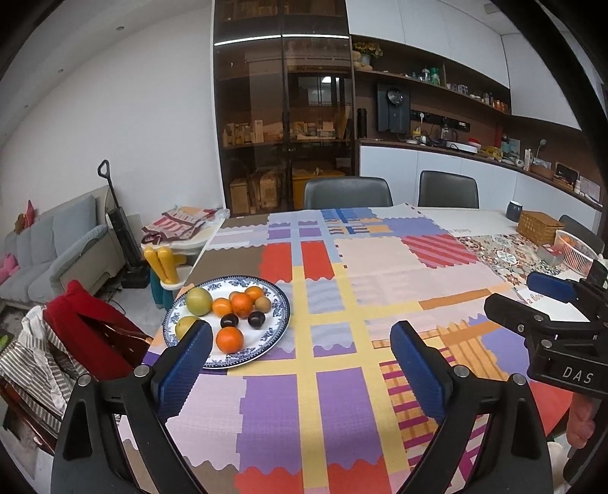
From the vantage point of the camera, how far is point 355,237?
62.2 cm

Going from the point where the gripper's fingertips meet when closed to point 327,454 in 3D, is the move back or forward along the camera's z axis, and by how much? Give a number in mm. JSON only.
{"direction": "forward", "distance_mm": 48}

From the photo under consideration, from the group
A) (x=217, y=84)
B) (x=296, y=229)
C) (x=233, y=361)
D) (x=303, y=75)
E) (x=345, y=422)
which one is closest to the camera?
(x=345, y=422)

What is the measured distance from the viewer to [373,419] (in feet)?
0.690

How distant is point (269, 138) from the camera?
1.300 m

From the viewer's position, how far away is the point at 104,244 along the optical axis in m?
1.431

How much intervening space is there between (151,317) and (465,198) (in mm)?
2070

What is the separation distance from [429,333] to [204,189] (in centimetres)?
174.3

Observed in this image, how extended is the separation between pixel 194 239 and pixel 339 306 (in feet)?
3.717

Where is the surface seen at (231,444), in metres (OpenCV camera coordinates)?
(-0.076, 0.203, 0.188)

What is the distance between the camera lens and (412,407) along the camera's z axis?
0.214 m

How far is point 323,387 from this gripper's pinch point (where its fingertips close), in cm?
17.9

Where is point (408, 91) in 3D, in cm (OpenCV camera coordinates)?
(80.0, -125.4, 128.0)

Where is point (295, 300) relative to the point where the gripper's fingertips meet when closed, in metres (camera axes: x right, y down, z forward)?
(-0.011, 0.039, 0.276)

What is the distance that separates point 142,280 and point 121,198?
2.449 ft

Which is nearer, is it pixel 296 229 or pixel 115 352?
pixel 115 352

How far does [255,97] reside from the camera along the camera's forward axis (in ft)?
3.798

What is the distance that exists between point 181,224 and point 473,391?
160.7cm

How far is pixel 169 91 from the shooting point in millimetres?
1210

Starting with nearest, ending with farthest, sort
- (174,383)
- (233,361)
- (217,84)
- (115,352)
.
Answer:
(174,383) → (233,361) → (115,352) → (217,84)

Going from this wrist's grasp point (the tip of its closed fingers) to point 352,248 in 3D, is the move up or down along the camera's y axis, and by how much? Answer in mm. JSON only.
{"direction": "up", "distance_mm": 59}

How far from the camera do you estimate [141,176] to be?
149.1 centimetres

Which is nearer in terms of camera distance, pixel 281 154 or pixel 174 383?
pixel 174 383

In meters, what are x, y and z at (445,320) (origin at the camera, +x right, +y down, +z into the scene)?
(0.244, 0.105, 0.331)

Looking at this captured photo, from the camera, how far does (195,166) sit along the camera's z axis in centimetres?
153.4

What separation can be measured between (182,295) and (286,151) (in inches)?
45.46
